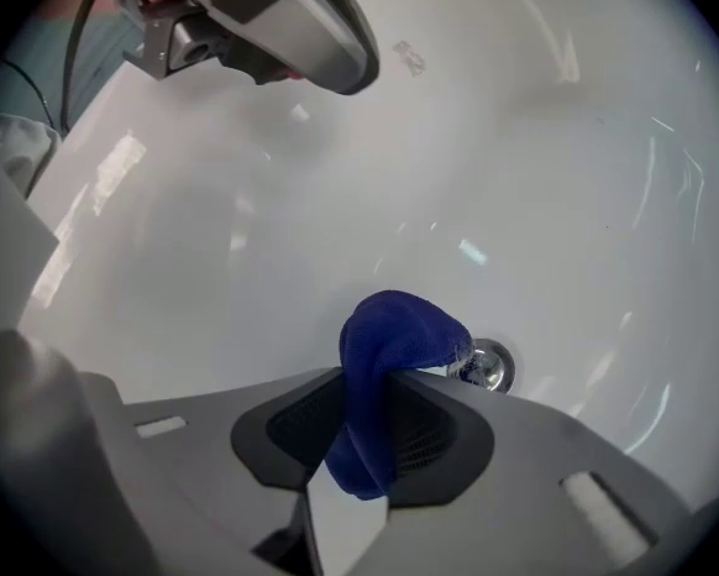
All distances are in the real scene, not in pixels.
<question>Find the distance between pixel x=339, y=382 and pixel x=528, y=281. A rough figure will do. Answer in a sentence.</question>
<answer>A string stretched from pixel x=339, y=382 to pixel x=528, y=281 would measure 212 mm.</answer>
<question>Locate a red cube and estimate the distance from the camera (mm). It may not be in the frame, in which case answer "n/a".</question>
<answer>n/a</answer>
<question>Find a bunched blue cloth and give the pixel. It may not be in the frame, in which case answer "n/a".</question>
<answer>x=394, y=335</answer>
